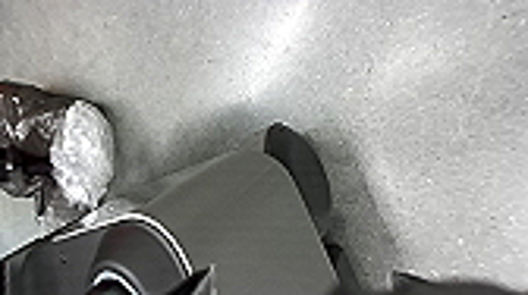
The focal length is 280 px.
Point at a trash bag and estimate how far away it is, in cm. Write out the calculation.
Location: (29, 111)
Edge pixels: (58, 95), (58, 218)
Span in pixels = 218 - 95 = 123 px
True span: about 24.4 cm
Depth = focal length * true span / span in pixels = 280 * 24.4 / 123 = 55.5 cm
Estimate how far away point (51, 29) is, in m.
0.636
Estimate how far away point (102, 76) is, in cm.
58.0
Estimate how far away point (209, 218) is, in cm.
17.4
